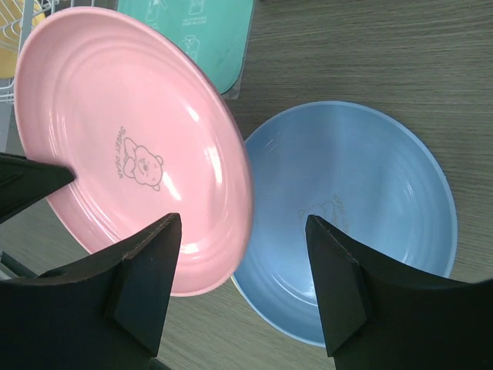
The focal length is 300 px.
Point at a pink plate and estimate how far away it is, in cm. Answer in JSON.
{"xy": [115, 107], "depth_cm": 20.5}
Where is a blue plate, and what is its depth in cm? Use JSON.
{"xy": [337, 161], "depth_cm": 25.8}
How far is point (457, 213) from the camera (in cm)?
22.5
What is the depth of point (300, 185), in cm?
27.6
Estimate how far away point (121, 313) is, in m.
0.080
